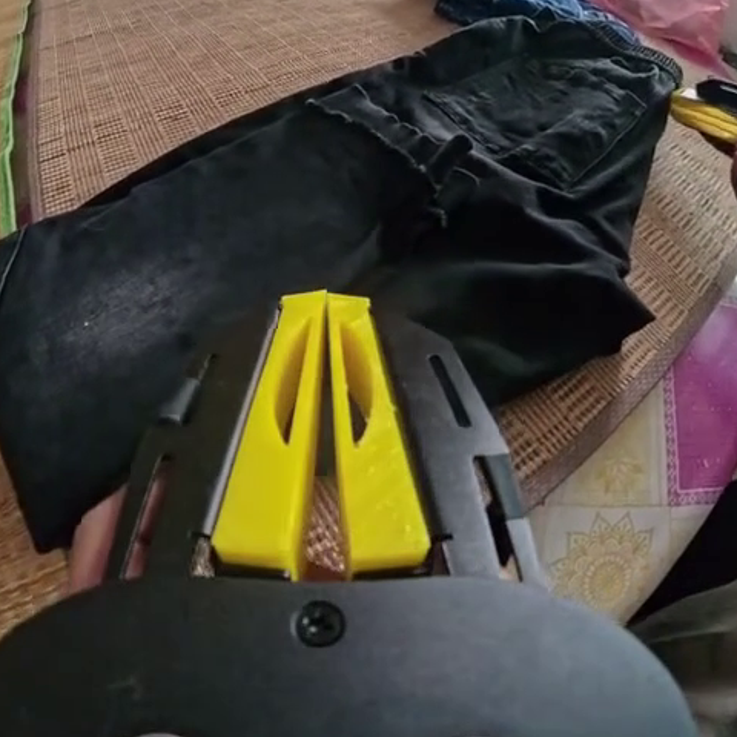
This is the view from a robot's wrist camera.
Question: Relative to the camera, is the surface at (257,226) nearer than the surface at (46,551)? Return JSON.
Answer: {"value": false}

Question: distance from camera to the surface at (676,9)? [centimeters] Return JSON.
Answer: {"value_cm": 89.8}

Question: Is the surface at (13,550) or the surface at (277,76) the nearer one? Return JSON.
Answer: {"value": "surface at (13,550)"}

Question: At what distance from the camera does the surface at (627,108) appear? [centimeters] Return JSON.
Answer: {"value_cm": 54.9}

